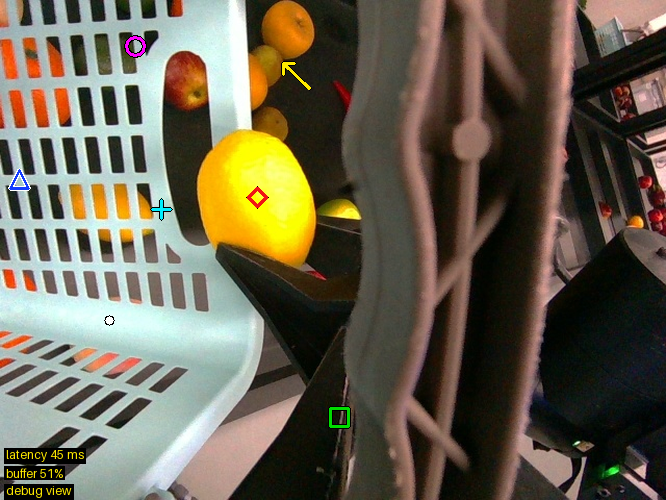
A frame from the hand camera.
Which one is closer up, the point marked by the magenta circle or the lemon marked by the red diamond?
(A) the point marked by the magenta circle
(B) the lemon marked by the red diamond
(B)
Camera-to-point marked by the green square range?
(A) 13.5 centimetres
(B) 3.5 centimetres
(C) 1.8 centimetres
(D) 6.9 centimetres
(D)
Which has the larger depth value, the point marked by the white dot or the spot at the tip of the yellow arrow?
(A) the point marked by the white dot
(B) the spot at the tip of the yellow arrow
(B)
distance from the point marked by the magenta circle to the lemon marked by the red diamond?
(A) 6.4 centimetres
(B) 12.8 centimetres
(B)
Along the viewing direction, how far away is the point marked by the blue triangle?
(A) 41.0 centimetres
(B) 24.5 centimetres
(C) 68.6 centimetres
(B)
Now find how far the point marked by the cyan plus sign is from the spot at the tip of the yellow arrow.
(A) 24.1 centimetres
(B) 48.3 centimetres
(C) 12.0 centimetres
(B)
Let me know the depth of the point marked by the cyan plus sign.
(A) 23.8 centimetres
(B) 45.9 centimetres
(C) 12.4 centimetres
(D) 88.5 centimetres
(A)
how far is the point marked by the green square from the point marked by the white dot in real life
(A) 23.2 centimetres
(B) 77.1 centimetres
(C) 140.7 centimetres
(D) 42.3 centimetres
(A)
